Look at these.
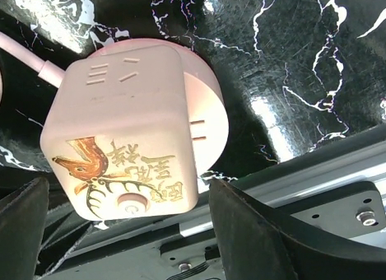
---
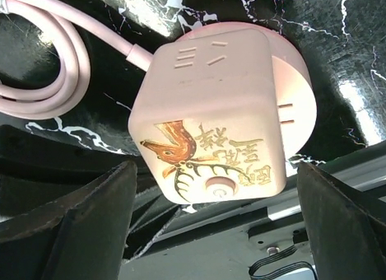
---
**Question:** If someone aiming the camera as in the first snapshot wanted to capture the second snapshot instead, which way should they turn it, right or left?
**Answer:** left

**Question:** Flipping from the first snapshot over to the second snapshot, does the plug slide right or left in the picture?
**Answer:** right

